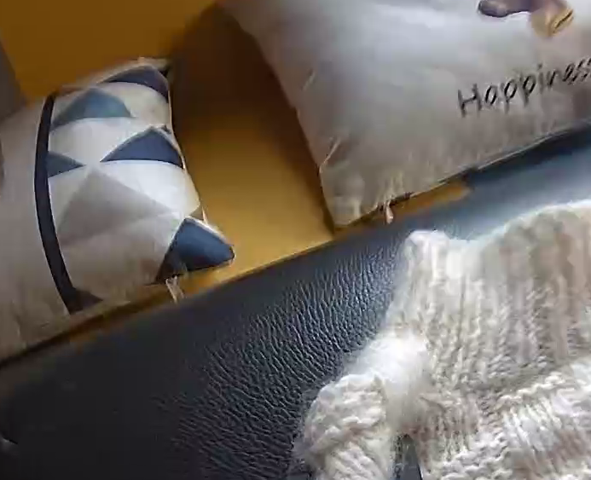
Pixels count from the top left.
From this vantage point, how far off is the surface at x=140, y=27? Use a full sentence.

Relative to the camera, the surface at x=140, y=27 sits at a depth of 565 millimeters.

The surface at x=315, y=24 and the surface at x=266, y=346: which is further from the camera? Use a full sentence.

Between the surface at x=315, y=24 and the surface at x=266, y=346, the one lying at greater depth is the surface at x=315, y=24.

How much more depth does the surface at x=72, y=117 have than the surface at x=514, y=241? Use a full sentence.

The camera's distance to the surface at x=72, y=117 is greater than its distance to the surface at x=514, y=241 by 341 millimeters.

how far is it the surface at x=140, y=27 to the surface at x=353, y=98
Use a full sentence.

In the real scene, the surface at x=140, y=27 and the surface at x=353, y=98 are separated by 287 millimeters, point to point.

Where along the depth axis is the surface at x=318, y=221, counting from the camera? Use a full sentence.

Looking through the camera, the surface at x=318, y=221 is about 452 millimeters away.

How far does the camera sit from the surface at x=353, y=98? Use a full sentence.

The z-distance from the camera to the surface at x=353, y=98 is 456 millimeters.

